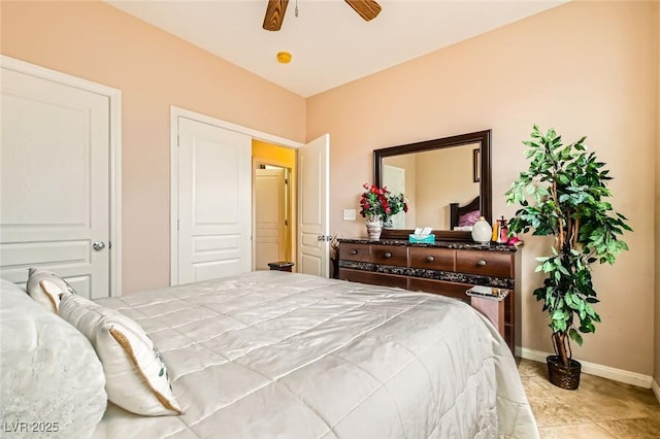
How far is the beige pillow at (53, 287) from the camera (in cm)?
97.4
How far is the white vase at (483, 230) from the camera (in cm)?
250.8
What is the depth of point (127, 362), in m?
0.622
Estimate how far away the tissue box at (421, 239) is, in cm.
283.0
